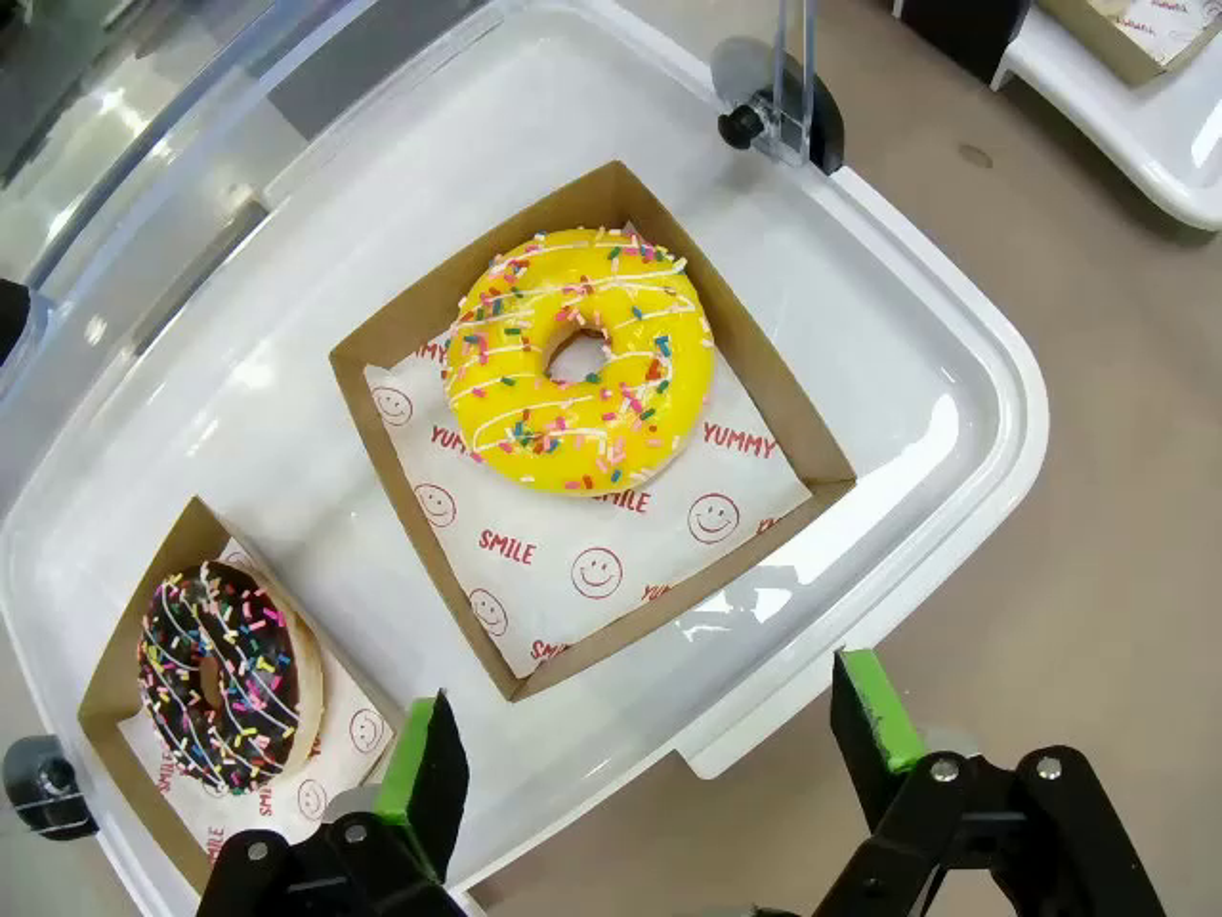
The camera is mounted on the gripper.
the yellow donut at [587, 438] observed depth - 21.5 centimetres
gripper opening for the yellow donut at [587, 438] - 8.7 centimetres
